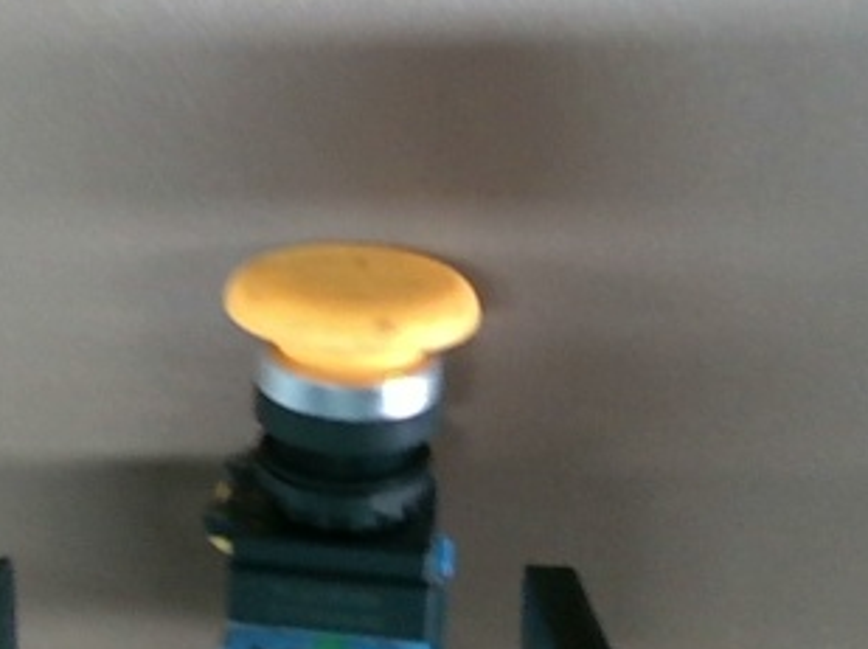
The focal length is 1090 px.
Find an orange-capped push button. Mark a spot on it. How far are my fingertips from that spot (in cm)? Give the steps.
Where the fingertips would meet: at (275, 611), depth ≈ 16.4 cm
Orange-capped push button: at (349, 310), depth ≈ 16.0 cm
Forward = object depth − fingertip depth = 16.0 − 16.4 = -0.4 cm
Right of the fingertips ≈ 1.1 cm
Down from the fingertips ≈ -4.6 cm
Distance = √(forward² + right² + down²) = √((-0.4)² + 1.1² + (-4.6)²) = 4.7 cm
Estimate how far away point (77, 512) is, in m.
0.202
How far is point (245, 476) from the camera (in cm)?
17.8
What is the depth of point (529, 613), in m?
0.143
